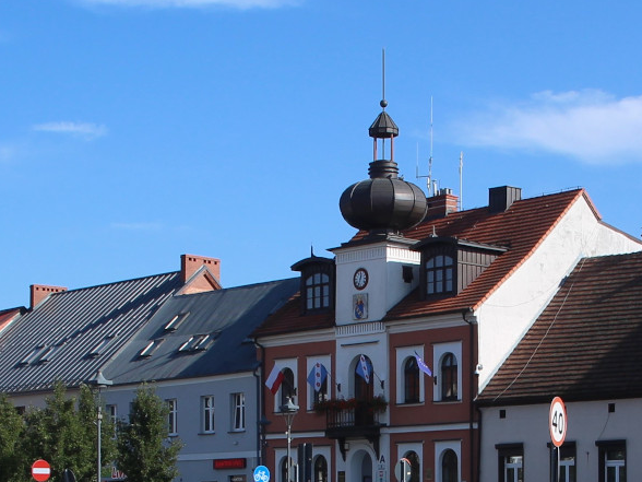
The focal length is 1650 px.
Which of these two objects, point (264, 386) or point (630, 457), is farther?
point (264, 386)

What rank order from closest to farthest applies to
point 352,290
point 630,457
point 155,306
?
point 630,457 → point 352,290 → point 155,306

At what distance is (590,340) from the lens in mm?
53825

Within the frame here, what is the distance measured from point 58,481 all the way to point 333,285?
1242 centimetres

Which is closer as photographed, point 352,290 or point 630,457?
point 630,457

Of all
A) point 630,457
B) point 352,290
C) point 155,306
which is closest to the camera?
point 630,457

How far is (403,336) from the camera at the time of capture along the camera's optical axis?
57759 mm

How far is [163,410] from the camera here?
172 feet

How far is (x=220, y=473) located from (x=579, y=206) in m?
17.3

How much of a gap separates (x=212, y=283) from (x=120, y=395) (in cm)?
959

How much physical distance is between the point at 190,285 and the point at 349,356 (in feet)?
54.3

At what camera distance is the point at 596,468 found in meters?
51.3

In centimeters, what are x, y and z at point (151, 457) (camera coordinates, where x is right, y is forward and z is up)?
(-517, 5021, -659)

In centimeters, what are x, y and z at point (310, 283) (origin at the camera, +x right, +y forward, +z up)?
(-39, 6218, -161)

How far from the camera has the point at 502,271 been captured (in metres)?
56.4

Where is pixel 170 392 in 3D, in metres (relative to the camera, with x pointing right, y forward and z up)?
(-6.02, 66.25, -6.10)

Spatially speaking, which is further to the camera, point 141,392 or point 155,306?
point 155,306

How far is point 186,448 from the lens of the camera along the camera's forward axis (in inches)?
2563

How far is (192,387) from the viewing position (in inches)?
2576

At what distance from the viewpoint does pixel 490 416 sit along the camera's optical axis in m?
54.4

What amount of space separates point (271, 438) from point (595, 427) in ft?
47.1

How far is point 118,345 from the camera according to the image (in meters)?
71.5

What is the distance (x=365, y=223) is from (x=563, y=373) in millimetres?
10555
